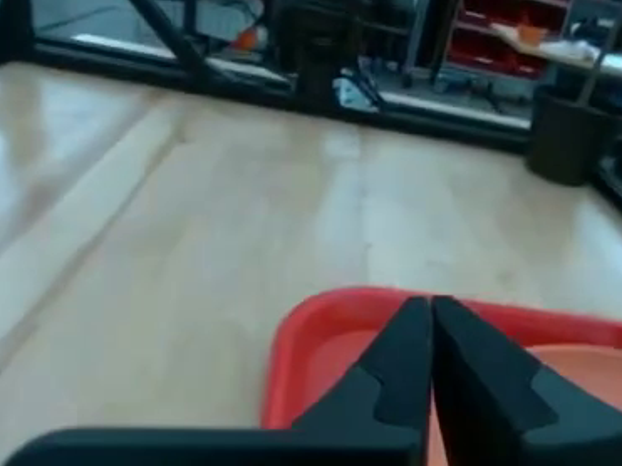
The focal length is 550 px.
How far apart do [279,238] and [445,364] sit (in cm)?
33.2

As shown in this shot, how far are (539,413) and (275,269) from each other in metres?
0.323

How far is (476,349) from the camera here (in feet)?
0.251

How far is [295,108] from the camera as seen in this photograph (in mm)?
669

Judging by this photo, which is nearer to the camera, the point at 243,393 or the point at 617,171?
the point at 243,393

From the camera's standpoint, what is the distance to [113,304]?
32.4cm

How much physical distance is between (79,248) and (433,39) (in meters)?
3.900

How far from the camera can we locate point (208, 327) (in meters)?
0.318

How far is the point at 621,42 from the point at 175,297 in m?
2.636

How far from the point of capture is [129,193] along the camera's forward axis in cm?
43.6

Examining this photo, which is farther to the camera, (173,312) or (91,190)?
(91,190)

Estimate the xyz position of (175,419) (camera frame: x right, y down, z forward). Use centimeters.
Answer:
(-6.2, 8.6, 26.0)

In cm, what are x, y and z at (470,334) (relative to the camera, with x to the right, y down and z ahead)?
(2.5, 1.6, 8.2)

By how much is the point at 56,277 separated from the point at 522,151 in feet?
1.821

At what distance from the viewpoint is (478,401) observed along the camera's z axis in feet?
0.227

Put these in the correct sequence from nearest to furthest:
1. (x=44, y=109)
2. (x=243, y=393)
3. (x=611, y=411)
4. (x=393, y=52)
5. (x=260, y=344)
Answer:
(x=611, y=411), (x=243, y=393), (x=260, y=344), (x=44, y=109), (x=393, y=52)

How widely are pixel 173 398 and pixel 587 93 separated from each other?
0.548m

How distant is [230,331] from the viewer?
0.318 meters

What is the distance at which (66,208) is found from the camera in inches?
15.97

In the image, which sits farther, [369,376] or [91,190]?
[91,190]

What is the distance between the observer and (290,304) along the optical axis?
34.7cm

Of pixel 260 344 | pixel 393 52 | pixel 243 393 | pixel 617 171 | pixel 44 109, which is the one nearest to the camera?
pixel 243 393

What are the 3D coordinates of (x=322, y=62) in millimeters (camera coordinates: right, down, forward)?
(16, -207, 655)
